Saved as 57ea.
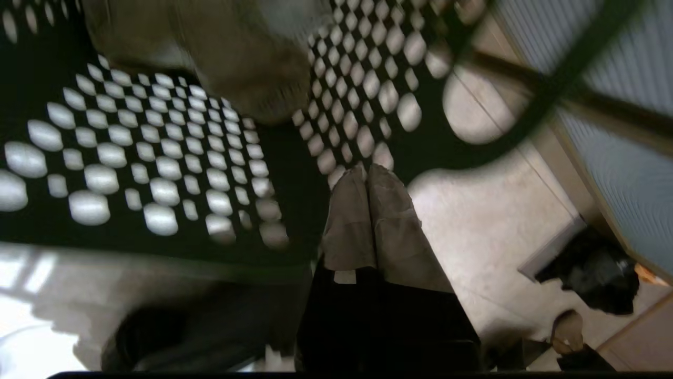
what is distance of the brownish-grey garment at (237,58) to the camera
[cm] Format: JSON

{"value_cm": 36.5}

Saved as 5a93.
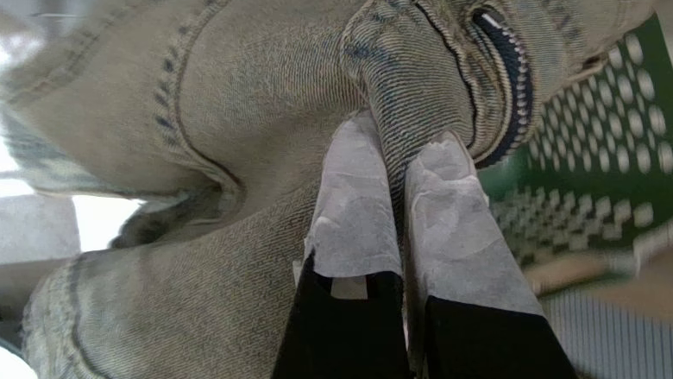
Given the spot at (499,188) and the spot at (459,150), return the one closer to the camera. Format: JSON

{"value": "spot at (459,150)"}

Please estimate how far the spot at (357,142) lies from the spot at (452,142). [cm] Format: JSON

{"value_cm": 2.3}

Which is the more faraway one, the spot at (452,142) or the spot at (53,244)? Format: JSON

{"value": "spot at (53,244)"}

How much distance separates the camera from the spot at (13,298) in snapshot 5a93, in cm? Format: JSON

{"value_cm": 72.4}

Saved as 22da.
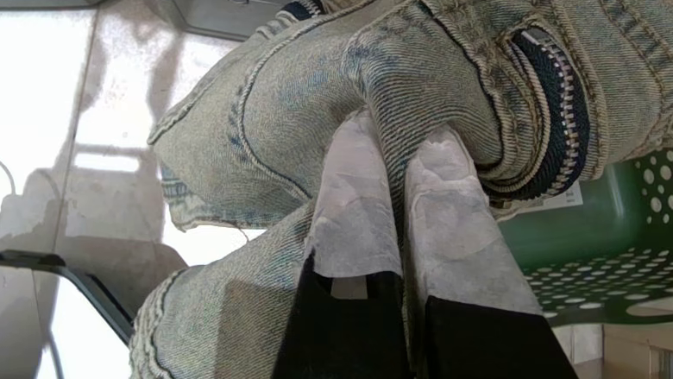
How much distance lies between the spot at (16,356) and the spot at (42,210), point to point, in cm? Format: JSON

{"value_cm": 28.6}

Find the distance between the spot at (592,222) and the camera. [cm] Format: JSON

{"value_cm": 72.9}

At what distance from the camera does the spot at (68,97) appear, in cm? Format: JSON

{"value_cm": 73.4}

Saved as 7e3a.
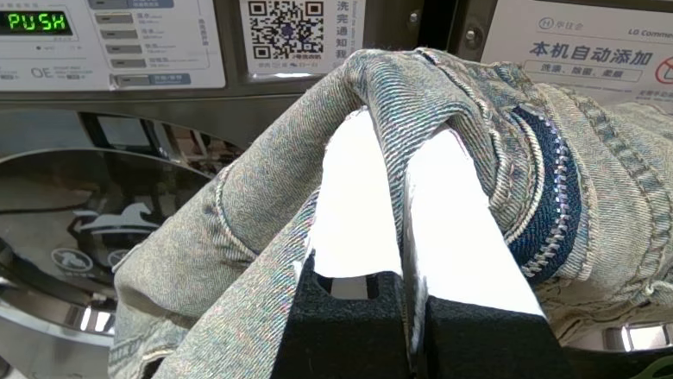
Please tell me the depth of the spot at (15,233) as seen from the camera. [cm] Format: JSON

{"value_cm": 69.7}

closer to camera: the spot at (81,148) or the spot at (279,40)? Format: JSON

{"value": "spot at (279,40)"}

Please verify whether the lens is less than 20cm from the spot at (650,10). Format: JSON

{"value": false}

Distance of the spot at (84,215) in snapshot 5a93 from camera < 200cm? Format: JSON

{"value": true}

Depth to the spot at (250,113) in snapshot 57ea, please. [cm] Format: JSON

{"value_cm": 38.0}

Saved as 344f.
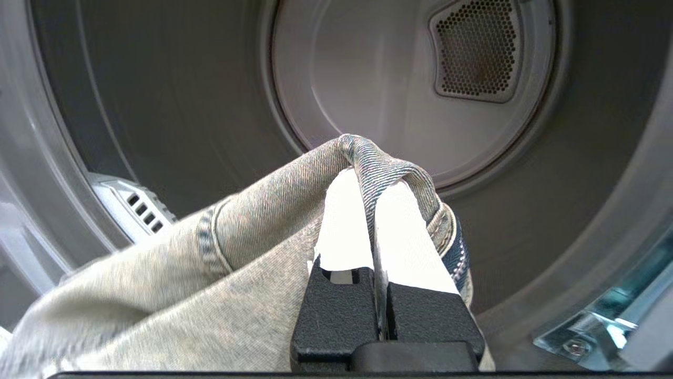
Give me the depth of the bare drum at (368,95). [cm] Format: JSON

{"value_cm": 79.0}

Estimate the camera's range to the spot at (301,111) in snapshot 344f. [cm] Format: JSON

{"value_cm": 80.7}

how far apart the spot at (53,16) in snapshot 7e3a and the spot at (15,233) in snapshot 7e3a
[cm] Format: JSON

{"value_cm": 37.2}

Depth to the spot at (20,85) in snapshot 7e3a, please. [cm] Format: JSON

{"value_cm": 47.9}

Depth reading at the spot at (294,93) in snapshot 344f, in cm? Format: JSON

{"value_cm": 79.6}

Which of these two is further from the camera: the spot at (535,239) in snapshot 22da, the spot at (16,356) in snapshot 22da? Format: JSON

{"value": "spot at (535,239) in snapshot 22da"}

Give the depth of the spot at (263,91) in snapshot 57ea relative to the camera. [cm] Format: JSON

{"value_cm": 37.4}

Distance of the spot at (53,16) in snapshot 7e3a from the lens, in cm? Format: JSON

{"value_cm": 42.7}

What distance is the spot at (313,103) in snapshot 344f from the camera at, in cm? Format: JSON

{"value_cm": 81.0}

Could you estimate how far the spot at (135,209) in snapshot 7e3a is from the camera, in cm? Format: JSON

{"value_cm": 67.2}

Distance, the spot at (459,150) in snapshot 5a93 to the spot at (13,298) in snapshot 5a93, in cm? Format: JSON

{"value_cm": 75.2}

